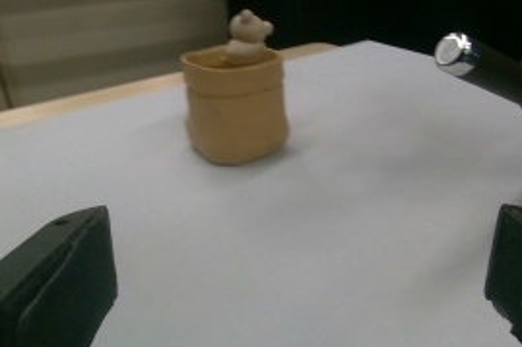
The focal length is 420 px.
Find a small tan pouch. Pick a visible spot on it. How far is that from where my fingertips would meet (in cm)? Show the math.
Where the fingertips would meet: at (292, 226), depth ≈ 11.4 cm
Small tan pouch: at (233, 105), depth ≈ 30.5 cm
Forward = object depth − fingertip depth = 30.5 − 11.4 = 19.1 cm
Right of the fingertips ≈ -2.6 cm
Down from the fingertips ≈ -7.5 cm
Total distance = √(forward² + right² + down²) = √(19.1² + (-2.6)² + (-7.5)²) = 20.7 cm
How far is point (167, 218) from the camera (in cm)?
27.7
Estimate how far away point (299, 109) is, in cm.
43.6
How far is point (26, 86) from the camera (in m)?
1.372
